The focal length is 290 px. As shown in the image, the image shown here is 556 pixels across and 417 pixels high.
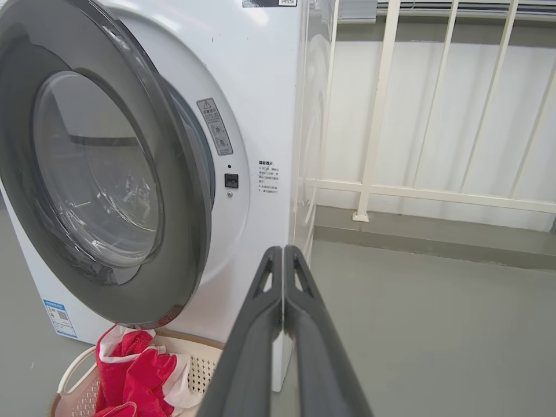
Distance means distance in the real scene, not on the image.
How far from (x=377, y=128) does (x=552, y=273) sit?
2.704ft

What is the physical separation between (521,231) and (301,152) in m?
1.292

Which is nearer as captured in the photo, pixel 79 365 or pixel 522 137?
pixel 79 365

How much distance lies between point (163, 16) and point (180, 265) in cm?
32.2

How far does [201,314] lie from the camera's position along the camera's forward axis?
0.526 m

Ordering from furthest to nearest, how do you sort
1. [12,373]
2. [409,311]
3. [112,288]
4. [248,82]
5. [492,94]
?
[492,94]
[409,311]
[12,373]
[112,288]
[248,82]

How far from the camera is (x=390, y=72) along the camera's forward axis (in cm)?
109.8

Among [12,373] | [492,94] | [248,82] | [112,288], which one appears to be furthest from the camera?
[492,94]

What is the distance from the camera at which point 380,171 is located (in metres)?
1.244

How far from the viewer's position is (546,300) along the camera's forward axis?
0.883m

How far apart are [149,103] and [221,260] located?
27.6 cm

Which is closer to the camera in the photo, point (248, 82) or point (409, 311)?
point (248, 82)

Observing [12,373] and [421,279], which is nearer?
[12,373]

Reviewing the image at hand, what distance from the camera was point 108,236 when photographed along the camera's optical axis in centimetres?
51.8

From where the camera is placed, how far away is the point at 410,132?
116.1 centimetres

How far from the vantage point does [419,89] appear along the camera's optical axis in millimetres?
1098

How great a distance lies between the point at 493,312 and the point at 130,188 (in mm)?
1019

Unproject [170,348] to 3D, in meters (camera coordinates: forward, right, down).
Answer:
(0.552, -0.212, 0.276)

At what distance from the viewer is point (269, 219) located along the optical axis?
0.424 m

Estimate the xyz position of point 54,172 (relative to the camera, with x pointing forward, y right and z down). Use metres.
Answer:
(0.504, -0.410, -0.065)

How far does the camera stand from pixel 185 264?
1.183 ft

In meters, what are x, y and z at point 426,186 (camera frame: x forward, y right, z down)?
(1.221, 0.630, -0.095)

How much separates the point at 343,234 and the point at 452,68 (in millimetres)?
748
